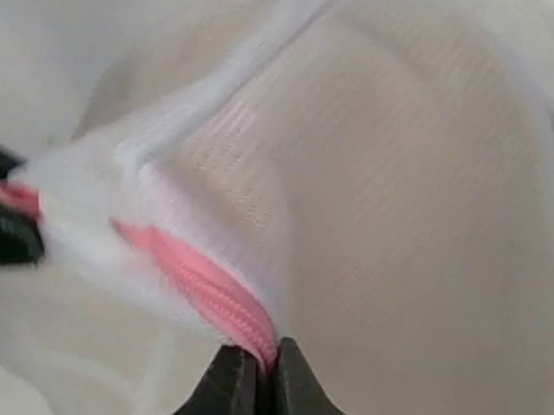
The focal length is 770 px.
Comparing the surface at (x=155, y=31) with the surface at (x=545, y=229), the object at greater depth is the surface at (x=155, y=31).
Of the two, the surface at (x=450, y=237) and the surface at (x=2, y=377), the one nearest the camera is the surface at (x=450, y=237).
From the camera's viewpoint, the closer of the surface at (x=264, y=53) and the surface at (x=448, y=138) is the surface at (x=264, y=53).
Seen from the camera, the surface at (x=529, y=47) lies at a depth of 24.6 cm.
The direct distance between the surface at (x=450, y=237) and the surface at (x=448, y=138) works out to 3.0 cm.
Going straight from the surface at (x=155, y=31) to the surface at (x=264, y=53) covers 15.1 cm.
